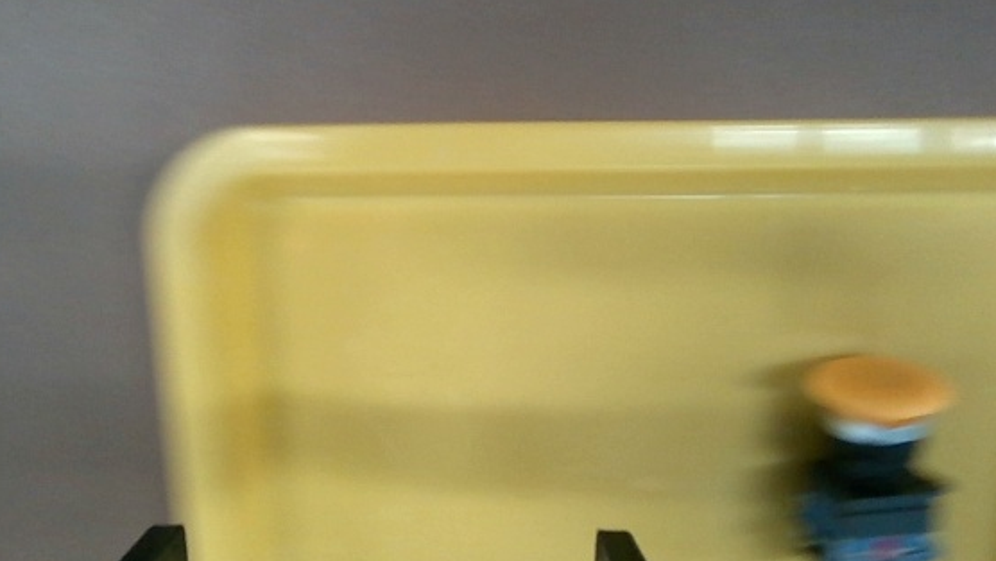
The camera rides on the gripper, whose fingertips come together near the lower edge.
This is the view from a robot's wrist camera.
Prompt: gripper to the yellow tray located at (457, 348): go left or go right?
Response: right

Prompt: gripper to the orange-yellow-capped button: go left or go right?
Response: right

Prompt: In the wrist camera's image, what's the vertical gap between the orange-yellow-capped button and the gripper's pointing direction, in mm? Number only. Count up as positive.
Response: 19

Prompt: Distance the end effector must still advance to come level with the yellow tray, in mm? Number only.
Response: 91

Prompt: I need the approach-axis distance from the fingertips to the orange-yellow-capped button. Give it in mm. Number only.
Response: 70

Prompt: Identify whether the end effector should move up or down in the wrist image to point at the yellow tray.
Response: up

